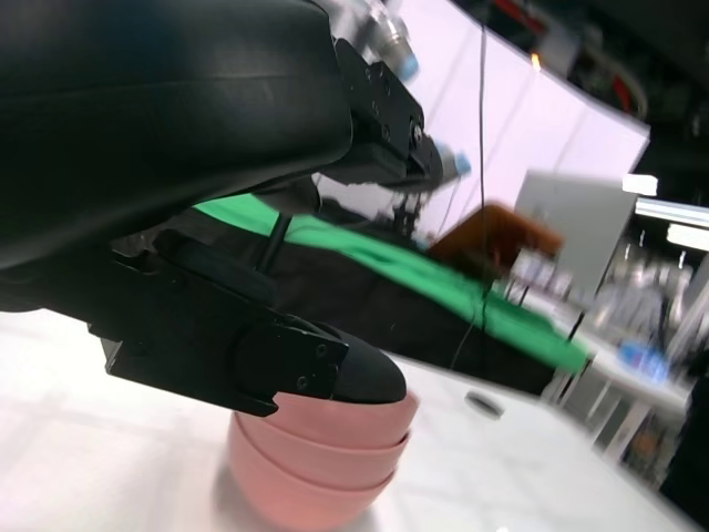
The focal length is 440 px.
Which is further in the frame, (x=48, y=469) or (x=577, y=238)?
(x=577, y=238)

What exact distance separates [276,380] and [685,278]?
9.718 feet

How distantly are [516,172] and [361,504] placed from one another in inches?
88.40

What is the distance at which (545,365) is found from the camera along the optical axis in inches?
39.28

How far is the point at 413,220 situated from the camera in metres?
1.399

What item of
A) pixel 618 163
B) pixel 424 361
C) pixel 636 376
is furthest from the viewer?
pixel 618 163

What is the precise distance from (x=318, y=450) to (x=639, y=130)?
9.277 feet

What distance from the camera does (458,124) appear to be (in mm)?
2098

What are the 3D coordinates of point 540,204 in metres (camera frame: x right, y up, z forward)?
(0.671, 0.230, 1.636)

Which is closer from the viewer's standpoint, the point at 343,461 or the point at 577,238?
the point at 343,461

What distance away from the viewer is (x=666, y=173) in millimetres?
4294

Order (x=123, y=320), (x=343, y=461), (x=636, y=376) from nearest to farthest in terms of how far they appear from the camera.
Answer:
(x=123, y=320)
(x=343, y=461)
(x=636, y=376)

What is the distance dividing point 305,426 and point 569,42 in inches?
188.27

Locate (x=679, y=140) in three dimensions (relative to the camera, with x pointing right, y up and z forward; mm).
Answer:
(3046, 1202, 4149)

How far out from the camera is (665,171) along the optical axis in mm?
4299

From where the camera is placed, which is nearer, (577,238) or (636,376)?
(636,376)

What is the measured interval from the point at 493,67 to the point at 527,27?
2.385m

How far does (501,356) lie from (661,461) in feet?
7.145

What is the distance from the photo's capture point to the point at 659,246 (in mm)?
4114

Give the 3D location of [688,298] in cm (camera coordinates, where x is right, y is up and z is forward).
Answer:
(181.0, -18.1, 240.0)

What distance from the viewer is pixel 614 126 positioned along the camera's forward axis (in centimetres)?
236.7

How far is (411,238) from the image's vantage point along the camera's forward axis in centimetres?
141.3

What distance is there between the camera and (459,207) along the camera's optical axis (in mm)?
2072
